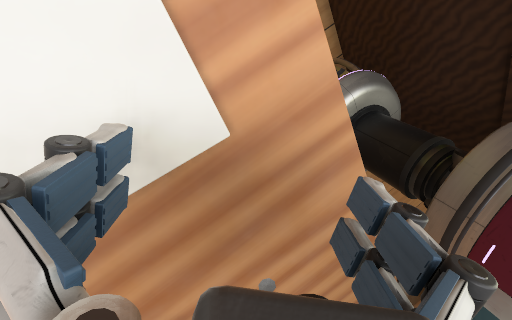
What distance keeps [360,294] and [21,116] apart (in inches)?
7.92

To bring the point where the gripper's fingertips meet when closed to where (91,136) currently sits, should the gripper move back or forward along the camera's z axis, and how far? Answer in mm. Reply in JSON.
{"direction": "back", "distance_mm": 38}

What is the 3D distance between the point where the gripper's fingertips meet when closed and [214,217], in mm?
110

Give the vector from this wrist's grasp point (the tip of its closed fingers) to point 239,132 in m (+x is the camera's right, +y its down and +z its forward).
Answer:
(-0.006, -0.040, 0.069)

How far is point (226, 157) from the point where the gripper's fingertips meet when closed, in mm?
79

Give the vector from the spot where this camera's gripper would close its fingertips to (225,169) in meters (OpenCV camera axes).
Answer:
(-0.019, -0.009, 0.080)

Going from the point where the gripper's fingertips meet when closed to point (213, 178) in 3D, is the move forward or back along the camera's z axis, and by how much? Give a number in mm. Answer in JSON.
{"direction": "forward", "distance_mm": 79}

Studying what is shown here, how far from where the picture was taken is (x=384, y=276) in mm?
119

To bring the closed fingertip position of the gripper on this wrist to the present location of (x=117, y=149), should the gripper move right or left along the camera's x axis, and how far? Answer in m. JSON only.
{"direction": "left", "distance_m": 0.053}

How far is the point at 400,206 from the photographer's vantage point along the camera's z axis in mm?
121

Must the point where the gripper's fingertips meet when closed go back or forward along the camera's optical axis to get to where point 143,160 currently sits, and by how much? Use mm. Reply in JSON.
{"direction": "forward", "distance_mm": 40}

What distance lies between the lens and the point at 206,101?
7.42 inches

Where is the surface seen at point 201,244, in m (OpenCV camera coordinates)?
(-0.052, 0.081, 0.257)

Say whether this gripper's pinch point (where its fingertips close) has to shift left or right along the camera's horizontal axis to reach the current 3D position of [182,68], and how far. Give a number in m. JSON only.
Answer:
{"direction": "left", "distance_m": 0.040}

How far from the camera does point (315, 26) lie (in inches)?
8.00

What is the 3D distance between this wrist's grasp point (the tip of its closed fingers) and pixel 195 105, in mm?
75

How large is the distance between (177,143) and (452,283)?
17.0cm

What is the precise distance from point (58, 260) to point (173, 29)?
144 millimetres

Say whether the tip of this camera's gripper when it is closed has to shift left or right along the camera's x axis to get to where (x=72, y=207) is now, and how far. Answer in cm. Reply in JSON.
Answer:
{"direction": "left", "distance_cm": 5.4}

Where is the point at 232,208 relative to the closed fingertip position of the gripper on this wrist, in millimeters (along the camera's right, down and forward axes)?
(-15, 29, 103)
